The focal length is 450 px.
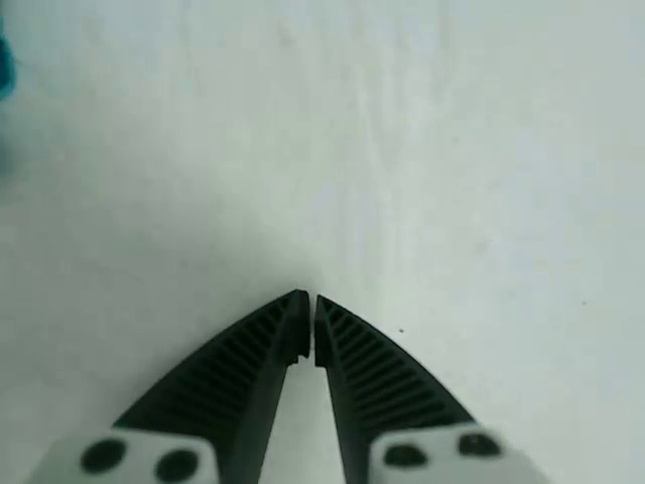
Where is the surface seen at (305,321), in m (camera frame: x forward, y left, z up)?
(0.121, 0.007, -0.021)

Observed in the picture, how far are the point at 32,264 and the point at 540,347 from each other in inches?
5.48

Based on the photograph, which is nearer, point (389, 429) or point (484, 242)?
point (389, 429)

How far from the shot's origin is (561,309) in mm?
134

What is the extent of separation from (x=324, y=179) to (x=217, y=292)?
41 millimetres

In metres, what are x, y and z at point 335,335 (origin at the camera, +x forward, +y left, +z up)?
(0.109, 0.000, -0.022)

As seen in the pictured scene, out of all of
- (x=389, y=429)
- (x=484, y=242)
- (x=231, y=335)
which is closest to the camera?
(x=389, y=429)

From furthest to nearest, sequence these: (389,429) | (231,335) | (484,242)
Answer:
(484,242), (231,335), (389,429)

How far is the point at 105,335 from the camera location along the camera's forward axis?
11.7 centimetres

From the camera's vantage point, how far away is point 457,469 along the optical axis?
0.071 m

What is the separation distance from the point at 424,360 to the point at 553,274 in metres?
0.045

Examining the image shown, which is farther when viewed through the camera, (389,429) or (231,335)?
(231,335)

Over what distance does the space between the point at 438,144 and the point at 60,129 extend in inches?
3.80

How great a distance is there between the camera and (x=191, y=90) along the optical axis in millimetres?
115

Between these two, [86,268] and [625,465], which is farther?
[625,465]

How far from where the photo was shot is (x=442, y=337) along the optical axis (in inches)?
5.09

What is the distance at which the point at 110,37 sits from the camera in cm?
11.1

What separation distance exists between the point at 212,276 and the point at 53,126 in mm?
53

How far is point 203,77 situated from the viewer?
11.5 centimetres

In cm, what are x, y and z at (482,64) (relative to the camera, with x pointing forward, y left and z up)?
(12.4, -4.0, 4.9)

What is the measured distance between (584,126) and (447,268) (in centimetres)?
5.6

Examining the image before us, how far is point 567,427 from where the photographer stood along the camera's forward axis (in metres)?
0.137

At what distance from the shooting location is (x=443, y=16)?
0.400 feet
